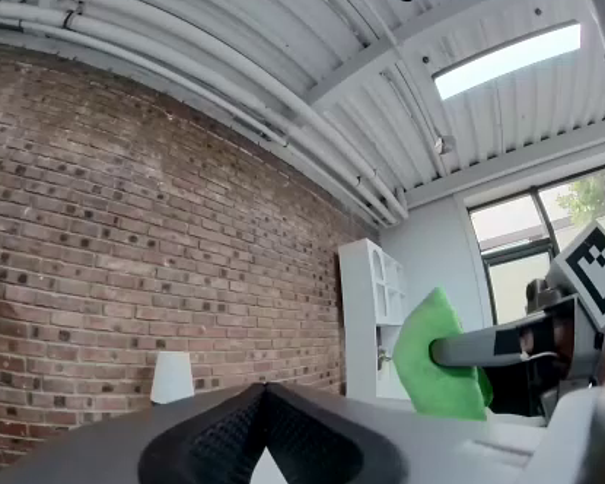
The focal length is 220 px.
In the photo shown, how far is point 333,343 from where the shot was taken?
1562 millimetres

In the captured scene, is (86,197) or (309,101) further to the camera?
(309,101)

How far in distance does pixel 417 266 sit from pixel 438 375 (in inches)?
112.70

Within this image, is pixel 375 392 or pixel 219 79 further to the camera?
pixel 375 392

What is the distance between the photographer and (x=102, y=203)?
0.690m

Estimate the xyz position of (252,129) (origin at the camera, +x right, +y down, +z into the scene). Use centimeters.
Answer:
(-35.7, -88.1, 161.2)

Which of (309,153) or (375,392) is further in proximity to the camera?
(309,153)

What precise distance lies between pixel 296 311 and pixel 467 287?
2.188 metres

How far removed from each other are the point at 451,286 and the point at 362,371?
1.722m

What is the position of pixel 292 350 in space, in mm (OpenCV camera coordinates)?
(-50, 656, 1227)

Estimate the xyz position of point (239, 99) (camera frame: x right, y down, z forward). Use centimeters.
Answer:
(-36.3, -91.0, 126.2)

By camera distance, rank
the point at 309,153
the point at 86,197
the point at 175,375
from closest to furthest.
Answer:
the point at 175,375 < the point at 86,197 < the point at 309,153

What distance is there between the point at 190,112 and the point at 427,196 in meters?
2.867

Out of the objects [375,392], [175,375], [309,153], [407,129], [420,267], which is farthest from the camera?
[420,267]

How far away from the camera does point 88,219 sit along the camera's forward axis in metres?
0.627

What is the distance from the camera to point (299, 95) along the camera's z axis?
170.2 centimetres

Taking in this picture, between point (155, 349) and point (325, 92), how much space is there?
1.911m

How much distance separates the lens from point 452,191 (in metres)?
2.707

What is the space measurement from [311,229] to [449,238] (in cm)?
195.6

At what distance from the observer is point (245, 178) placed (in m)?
1.403

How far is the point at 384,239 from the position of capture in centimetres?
307.3

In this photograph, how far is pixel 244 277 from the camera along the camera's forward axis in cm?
113.6

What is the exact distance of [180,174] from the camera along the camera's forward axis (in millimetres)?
1032
